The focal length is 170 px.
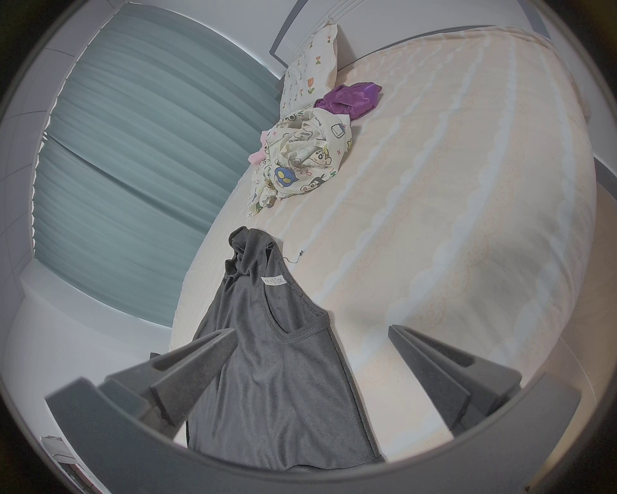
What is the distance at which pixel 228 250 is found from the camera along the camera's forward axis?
514 millimetres

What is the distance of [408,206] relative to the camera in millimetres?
144

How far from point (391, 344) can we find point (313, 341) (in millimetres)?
76

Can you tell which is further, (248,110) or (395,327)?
(248,110)

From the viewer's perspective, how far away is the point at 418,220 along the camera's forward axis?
0.132 metres

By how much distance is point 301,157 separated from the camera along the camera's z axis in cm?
28.0

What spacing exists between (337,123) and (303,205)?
5.93 inches

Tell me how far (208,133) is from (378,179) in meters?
1.625

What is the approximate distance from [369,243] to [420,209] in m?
0.059

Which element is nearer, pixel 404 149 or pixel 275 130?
pixel 404 149

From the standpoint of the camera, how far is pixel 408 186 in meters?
0.152

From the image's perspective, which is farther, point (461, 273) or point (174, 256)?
point (174, 256)

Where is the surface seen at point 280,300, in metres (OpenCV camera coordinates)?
(-0.038, 0.073, 0.221)

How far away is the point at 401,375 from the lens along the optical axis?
0.299 feet

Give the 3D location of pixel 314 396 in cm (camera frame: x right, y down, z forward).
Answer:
(0.6, 13.9, 12.3)

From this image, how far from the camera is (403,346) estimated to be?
7.2 cm

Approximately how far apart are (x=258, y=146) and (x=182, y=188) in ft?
2.667

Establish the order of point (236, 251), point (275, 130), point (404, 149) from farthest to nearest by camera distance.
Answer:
point (236, 251) → point (275, 130) → point (404, 149)

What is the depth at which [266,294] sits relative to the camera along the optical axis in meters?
0.252

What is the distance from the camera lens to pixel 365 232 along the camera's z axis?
171 mm

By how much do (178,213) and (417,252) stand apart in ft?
6.052

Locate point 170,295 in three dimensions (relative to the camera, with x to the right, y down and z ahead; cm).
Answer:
(-175.9, 62.1, 171.8)

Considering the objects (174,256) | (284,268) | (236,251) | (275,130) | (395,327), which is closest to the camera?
(395,327)
